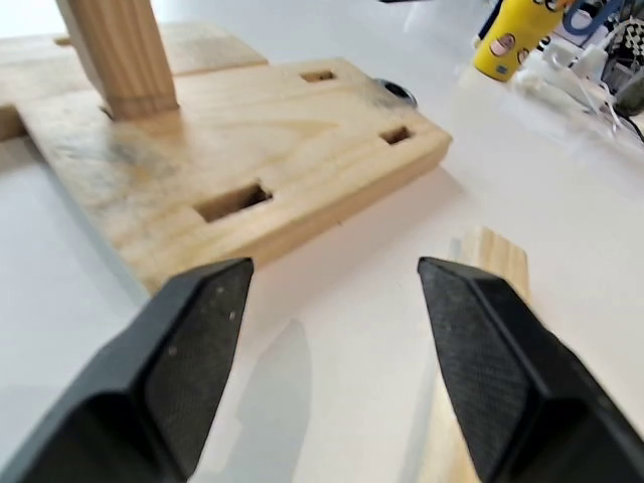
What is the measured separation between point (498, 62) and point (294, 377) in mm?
538

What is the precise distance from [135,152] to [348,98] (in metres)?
0.150

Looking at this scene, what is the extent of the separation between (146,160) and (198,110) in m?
0.051

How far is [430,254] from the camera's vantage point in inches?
7.40

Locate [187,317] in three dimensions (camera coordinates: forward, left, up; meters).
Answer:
(0.063, 0.029, -0.013)

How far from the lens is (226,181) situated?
14.7 cm

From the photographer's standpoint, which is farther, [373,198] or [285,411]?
[373,198]

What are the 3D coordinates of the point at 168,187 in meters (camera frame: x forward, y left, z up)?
(0.136, 0.071, 0.030)

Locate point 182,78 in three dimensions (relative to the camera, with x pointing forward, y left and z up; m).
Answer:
(0.189, 0.089, 0.109)

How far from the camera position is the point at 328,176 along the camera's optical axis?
6.62 inches

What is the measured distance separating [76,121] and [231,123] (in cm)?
7.3

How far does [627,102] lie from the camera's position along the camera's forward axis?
1.749ft

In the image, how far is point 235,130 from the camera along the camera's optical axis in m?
0.172

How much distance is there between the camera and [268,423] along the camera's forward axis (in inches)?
4.55

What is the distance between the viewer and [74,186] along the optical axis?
127 mm

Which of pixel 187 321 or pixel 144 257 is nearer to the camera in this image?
pixel 187 321

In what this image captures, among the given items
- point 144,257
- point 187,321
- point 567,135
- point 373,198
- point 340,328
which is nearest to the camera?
point 187,321

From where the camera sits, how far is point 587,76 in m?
0.512

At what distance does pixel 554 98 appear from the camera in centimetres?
48.3

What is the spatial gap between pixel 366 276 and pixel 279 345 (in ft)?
0.198

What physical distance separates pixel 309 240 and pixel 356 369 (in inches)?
2.80

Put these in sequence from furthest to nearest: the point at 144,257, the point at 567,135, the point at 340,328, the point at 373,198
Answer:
the point at 567,135 → the point at 373,198 → the point at 340,328 → the point at 144,257

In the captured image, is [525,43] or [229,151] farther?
[525,43]
